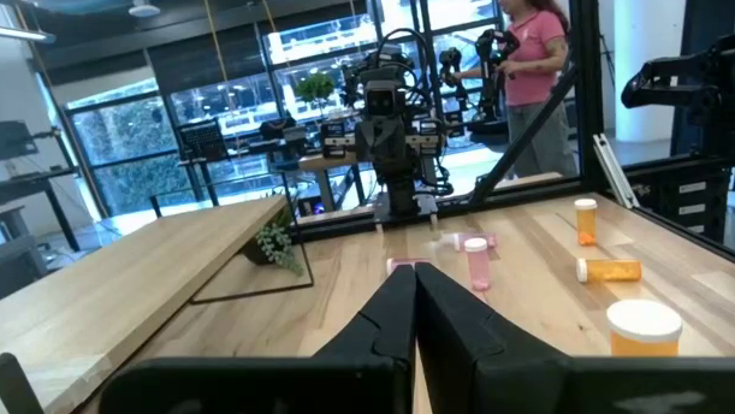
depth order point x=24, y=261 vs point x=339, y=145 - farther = point x=24, y=261
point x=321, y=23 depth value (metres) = 3.85
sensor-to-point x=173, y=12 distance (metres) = 3.93
